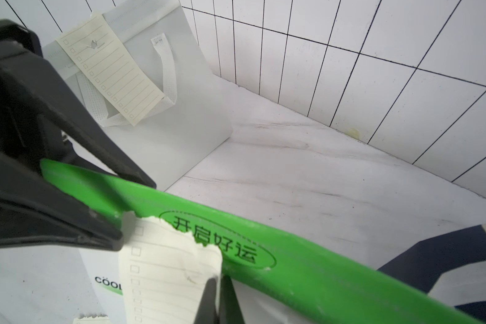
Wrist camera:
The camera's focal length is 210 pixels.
1. Could you tell me whether the lined cream receipt at pixel (92, 45) would fit into a gap 5 inches wide? (yes/no)
Yes.
